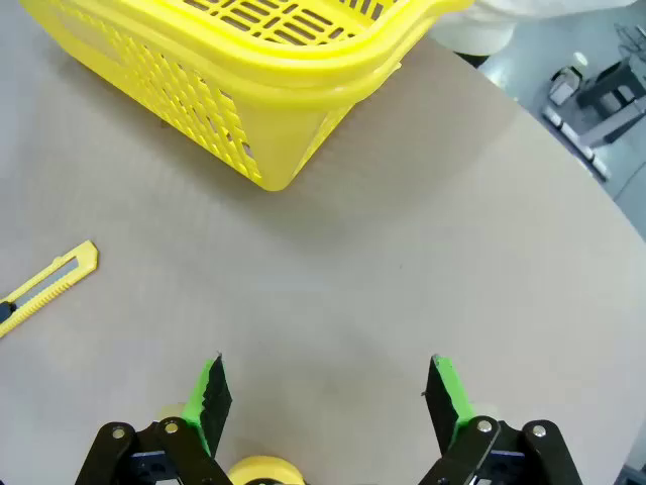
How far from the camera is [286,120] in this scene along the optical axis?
12.4 cm

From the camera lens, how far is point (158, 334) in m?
0.235

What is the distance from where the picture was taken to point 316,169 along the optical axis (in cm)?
27.3

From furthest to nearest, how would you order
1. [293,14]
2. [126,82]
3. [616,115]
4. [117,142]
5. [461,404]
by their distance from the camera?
1. [616,115]
2. [293,14]
3. [117,142]
4. [126,82]
5. [461,404]

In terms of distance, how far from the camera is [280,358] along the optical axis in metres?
0.243

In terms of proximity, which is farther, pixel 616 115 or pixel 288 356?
pixel 616 115

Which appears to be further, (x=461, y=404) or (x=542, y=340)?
(x=542, y=340)

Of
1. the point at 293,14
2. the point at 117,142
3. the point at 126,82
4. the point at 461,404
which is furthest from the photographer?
the point at 293,14

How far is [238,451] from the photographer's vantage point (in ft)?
0.741

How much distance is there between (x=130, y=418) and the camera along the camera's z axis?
0.219 m

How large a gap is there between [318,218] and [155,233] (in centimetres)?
12.0

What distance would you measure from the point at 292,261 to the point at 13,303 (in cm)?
23.1

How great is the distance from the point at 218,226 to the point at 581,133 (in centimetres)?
195.1

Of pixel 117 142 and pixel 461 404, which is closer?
pixel 461 404

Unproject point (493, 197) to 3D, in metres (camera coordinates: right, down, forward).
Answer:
(0.146, -0.046, 0.290)

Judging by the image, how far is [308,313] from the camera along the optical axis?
0.826ft

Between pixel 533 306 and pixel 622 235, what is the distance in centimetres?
16.8

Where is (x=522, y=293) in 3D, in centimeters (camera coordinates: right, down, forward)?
(16.8, 3.6, 27.7)

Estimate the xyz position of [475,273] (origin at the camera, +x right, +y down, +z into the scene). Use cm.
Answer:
(12.1, 1.8, 27.4)

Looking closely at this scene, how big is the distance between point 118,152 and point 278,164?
0.159 meters

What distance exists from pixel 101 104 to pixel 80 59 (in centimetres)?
5.5

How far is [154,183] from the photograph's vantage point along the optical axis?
0.837 ft

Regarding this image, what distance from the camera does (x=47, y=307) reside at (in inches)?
8.84
